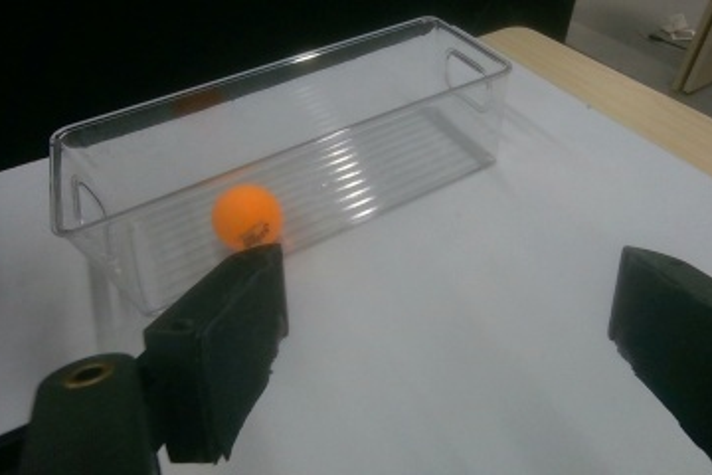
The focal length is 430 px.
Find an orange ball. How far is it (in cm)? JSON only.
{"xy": [246, 214], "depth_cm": 23.2}
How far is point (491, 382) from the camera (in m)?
0.211
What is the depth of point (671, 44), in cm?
182.0
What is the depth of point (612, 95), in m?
0.402
